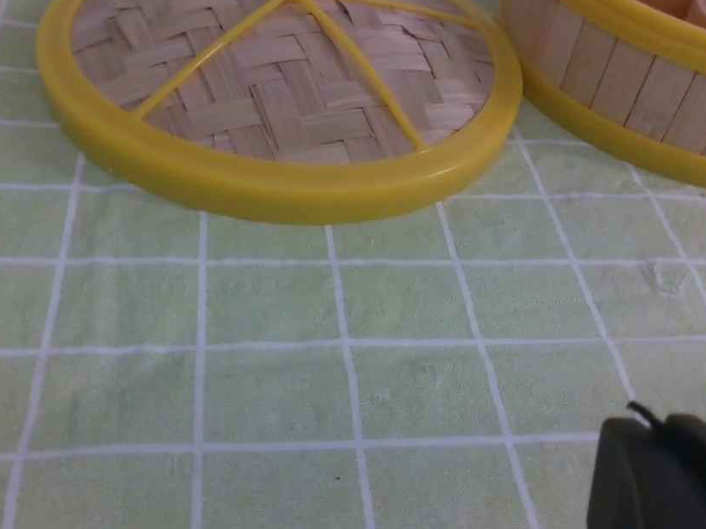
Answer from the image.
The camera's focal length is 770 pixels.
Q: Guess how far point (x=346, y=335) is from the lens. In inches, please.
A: It's roughly 10.5 inches from the lens.
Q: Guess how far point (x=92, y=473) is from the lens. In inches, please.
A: It's roughly 8.6 inches from the lens.
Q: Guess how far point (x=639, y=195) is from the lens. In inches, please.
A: It's roughly 13.6 inches from the lens.
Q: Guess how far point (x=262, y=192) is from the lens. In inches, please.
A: It's roughly 11.5 inches from the lens.
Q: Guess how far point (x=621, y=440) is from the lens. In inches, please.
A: It's roughly 4.2 inches from the lens.
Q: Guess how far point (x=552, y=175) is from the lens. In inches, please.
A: It's roughly 13.7 inches from the lens.
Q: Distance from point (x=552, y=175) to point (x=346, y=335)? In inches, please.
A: Best guess: 5.4 inches.
